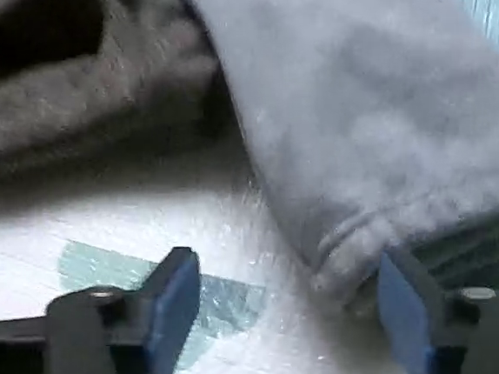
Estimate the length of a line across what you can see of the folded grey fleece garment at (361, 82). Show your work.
Physical size ≈ 11.3 cm
Opposite edges: (241, 133), (483, 31)
Size in pixels = √((483 − 241)² + (133 − 31)²) = 263 px
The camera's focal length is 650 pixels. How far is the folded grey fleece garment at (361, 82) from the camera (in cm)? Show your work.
Distance from the camera = focal length × physical size ÷ size in pixels = 650 × 11.3 ÷ 263 = 27.9 cm
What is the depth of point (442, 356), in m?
0.094
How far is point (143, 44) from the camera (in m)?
0.308
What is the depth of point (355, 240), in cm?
22.0
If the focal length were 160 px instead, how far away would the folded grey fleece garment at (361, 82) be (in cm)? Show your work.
Distance from the camera = focal length × physical size ÷ size in pixels = 160 × 11.3 ÷ 263 = 6.9 cm
